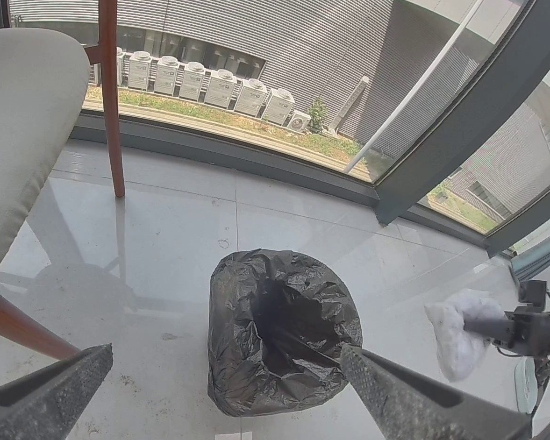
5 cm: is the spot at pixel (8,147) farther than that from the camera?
Yep
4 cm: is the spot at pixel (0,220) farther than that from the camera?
Yep
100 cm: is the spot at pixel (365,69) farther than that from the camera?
Nope
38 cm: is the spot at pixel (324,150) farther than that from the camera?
Yep
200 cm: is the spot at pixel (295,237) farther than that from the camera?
Nope
